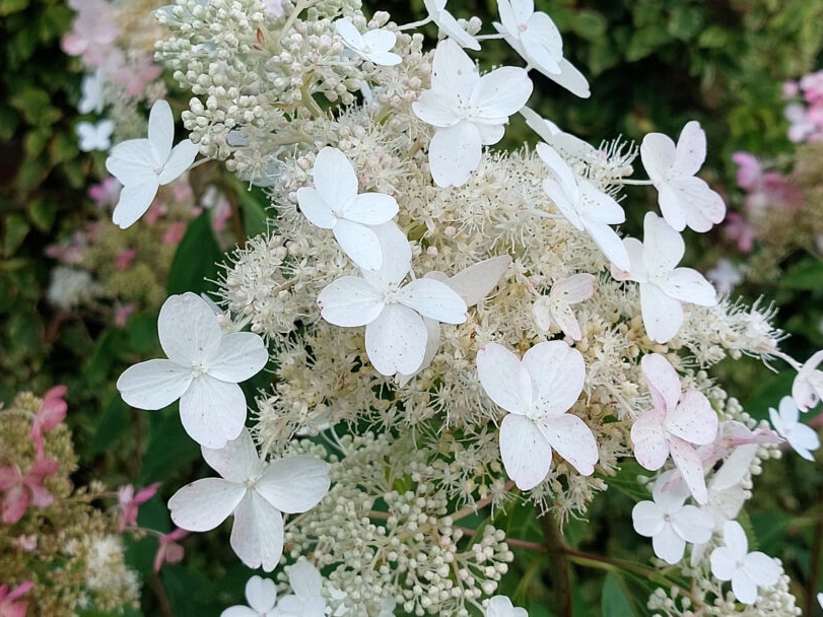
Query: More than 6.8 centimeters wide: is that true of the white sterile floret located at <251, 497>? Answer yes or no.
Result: no
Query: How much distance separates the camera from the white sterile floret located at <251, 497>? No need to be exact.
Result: 26 centimeters
